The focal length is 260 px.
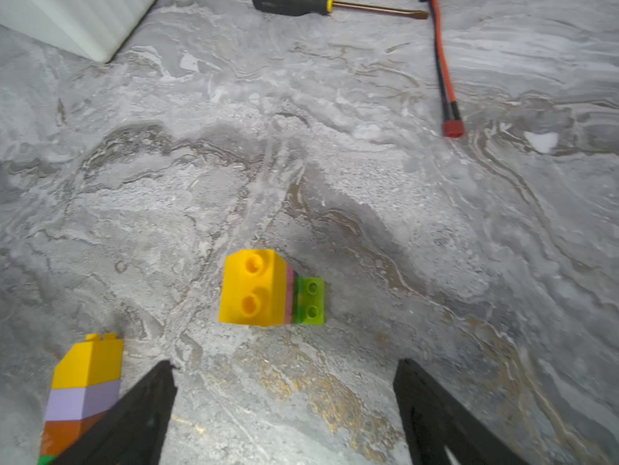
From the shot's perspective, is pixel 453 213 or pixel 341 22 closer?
pixel 453 213

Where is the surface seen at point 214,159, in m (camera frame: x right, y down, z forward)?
(-0.098, -0.070, 0.257)

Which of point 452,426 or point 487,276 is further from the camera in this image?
point 487,276

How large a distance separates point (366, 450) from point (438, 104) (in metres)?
0.26

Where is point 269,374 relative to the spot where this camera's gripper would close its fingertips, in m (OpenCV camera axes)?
(-0.023, 0.050, 0.099)

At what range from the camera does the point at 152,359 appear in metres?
0.21

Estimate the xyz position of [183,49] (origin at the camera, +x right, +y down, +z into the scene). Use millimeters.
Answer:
(-161, -216, 313)

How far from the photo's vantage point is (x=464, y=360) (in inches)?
7.21

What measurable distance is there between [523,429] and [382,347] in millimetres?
86

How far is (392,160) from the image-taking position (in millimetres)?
231

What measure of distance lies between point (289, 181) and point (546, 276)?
0.650ft

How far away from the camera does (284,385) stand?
19.2 cm

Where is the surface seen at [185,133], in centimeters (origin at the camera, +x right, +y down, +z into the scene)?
(-13.6, -10.1, 27.2)

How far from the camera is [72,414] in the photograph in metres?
0.18

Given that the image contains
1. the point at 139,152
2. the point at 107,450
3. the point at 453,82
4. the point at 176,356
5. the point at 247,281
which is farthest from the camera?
the point at 139,152

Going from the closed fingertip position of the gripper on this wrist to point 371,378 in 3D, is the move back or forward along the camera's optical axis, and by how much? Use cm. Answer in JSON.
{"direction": "forward", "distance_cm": 9.1}

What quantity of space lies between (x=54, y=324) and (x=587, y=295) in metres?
0.43

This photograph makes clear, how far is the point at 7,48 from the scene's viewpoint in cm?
37.5

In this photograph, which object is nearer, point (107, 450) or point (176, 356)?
point (107, 450)

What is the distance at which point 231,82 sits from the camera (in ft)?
0.93

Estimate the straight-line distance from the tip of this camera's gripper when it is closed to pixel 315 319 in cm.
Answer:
9.4

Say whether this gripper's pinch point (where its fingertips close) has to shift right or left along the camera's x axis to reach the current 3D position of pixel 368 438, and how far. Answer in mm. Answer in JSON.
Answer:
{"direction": "right", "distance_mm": 45}

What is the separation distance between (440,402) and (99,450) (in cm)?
8.6

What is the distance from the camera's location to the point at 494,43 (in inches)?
9.92

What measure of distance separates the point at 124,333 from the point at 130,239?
82mm

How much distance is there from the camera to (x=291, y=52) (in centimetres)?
28.4

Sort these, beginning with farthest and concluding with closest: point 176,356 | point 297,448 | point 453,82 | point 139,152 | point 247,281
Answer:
point 139,152 > point 453,82 > point 176,356 > point 297,448 > point 247,281
